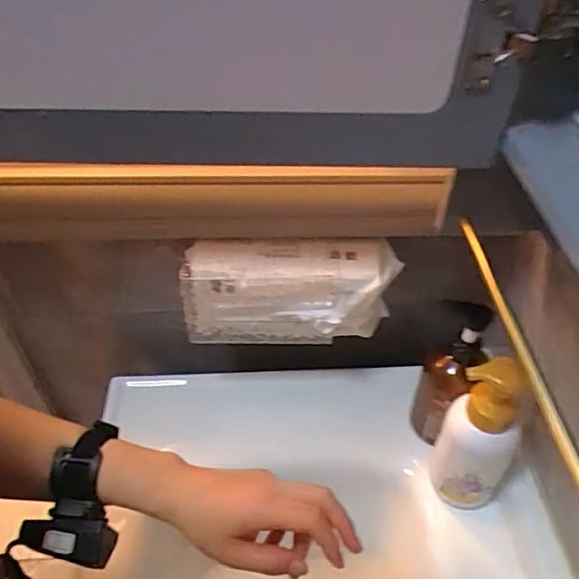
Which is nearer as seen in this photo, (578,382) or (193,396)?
(578,382)

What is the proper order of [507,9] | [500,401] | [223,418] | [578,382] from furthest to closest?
[223,418]
[578,382]
[500,401]
[507,9]

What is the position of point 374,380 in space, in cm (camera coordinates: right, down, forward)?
(11.5, 12.3, 73.2)

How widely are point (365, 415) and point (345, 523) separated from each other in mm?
293

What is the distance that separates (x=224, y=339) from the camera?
0.646 metres

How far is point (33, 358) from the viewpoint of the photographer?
783 mm

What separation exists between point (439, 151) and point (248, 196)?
0.725ft

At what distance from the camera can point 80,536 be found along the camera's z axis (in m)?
0.419

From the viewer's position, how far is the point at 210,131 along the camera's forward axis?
0.434 metres

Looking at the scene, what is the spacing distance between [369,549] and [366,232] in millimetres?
376

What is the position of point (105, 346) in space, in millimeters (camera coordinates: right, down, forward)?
(-266, 82, 783)

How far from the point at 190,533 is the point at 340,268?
1.009 ft

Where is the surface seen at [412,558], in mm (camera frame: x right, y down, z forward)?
(144, 314, 632)

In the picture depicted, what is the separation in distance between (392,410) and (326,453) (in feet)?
0.331

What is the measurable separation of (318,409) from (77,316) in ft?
1.154

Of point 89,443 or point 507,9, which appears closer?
point 507,9

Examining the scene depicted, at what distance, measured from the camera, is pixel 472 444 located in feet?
1.765

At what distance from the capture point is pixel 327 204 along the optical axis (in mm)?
593

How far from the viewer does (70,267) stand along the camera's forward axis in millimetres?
679

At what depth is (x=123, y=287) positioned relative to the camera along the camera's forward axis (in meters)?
0.704

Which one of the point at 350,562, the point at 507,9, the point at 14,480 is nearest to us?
the point at 507,9

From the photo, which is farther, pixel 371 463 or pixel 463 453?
pixel 371 463

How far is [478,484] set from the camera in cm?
56.6
